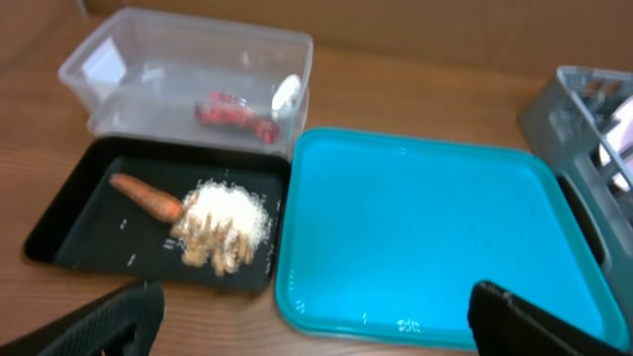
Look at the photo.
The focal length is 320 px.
If you measured straight from the point at (613, 204) to the point at (81, 232) with a ruler, what would you get? -> 675 millimetres.
how much further is the point at (406, 272) than the point at (116, 318) from the cam -> 328 millimetres.
Next, the distance between the point at (116, 318) and the point at (465, 81). -> 725 millimetres.
the depth at the point at (465, 81)? -> 662 millimetres.
What's the camera's distance to the point at (427, 132)? -> 558 millimetres.
How far back from the lens is the point at (81, 232)? -> 384 millimetres.
Estimate the distance from the camera to the point at (613, 204). -> 416 millimetres.
